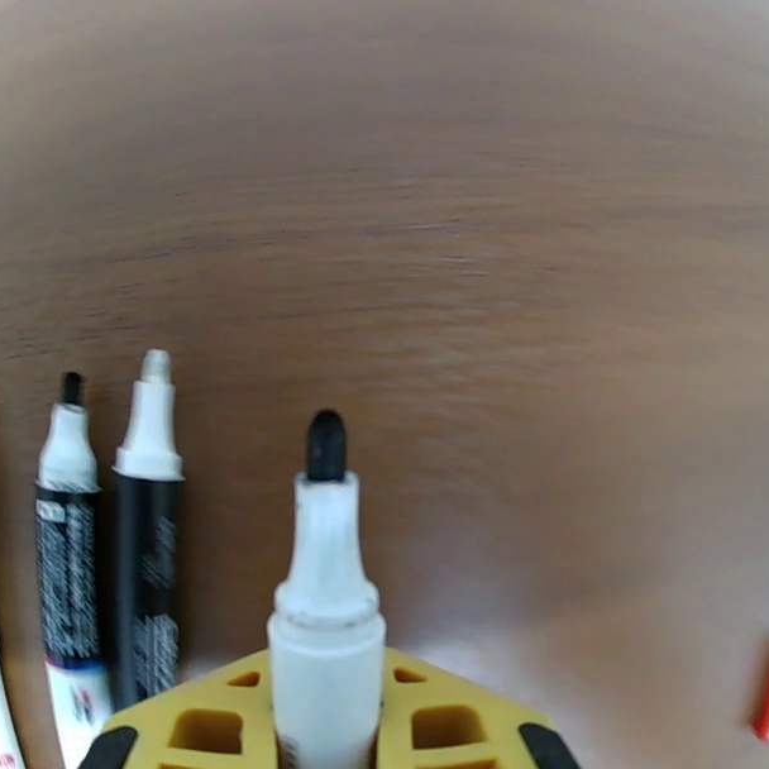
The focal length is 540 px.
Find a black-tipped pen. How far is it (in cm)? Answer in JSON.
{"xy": [326, 633], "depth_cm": 5.6}
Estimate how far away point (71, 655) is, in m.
0.099
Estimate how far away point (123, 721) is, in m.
0.061
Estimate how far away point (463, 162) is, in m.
0.124
